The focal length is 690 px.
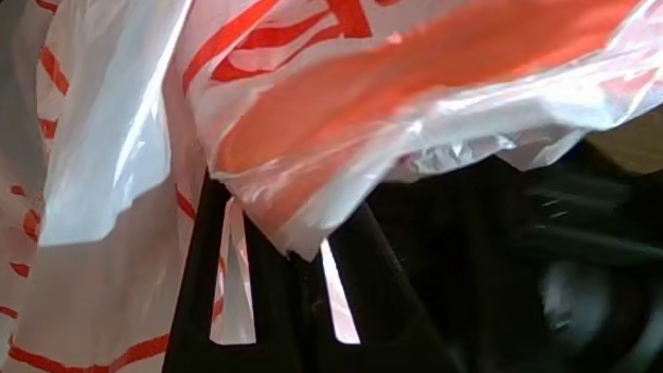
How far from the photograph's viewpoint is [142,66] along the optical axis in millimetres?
106

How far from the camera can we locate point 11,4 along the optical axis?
0.153 m

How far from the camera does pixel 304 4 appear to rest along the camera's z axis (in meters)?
0.112

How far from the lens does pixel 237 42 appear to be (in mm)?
109

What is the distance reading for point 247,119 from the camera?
0.350ft

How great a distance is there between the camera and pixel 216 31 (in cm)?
10.8
